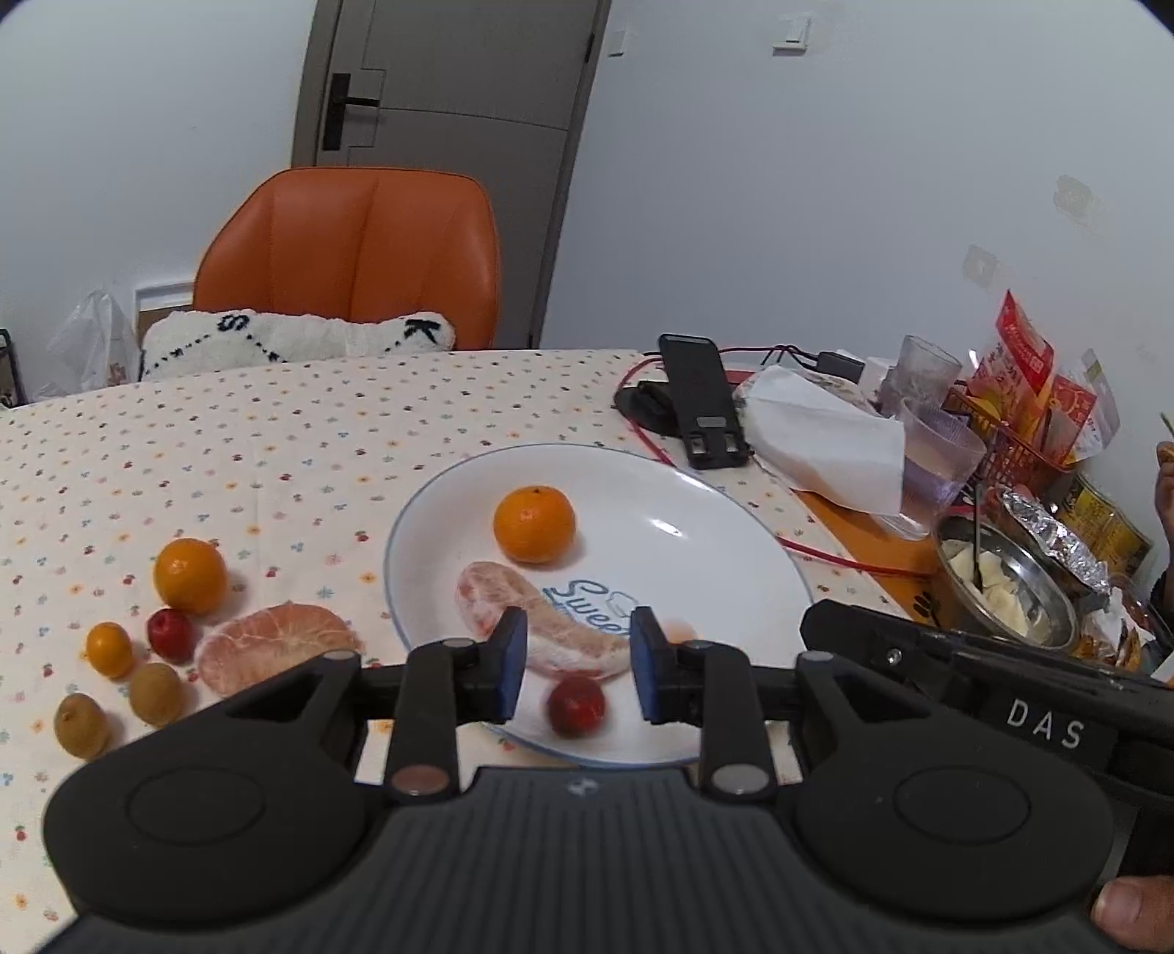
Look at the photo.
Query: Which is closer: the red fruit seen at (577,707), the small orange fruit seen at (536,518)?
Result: The red fruit
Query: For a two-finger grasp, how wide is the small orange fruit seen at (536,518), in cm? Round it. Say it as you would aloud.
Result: Four centimetres
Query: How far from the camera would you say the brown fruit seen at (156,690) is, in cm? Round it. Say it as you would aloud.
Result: Sixteen centimetres
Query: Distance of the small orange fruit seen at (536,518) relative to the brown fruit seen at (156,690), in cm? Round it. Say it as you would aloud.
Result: Twenty centimetres
